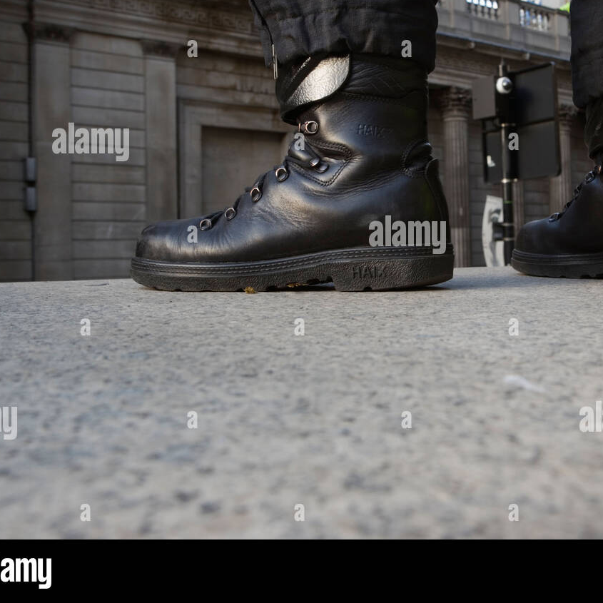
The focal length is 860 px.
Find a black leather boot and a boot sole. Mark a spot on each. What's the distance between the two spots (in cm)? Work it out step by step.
Black leather boot: at (323, 194), depth ≈ 84.1 cm
Boot sole: at (302, 270), depth ≈ 84.6 cm
Difference across the image ≈ 7.7 cm
Depth difference = 84.6 − 84.1 = 0.5 cm
Distance = √(difference across the image² + depth difference²) = √(7.7² + 0.5²) = 7.7 cm
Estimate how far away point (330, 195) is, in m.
0.840
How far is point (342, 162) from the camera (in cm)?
84.3
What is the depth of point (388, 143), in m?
0.850
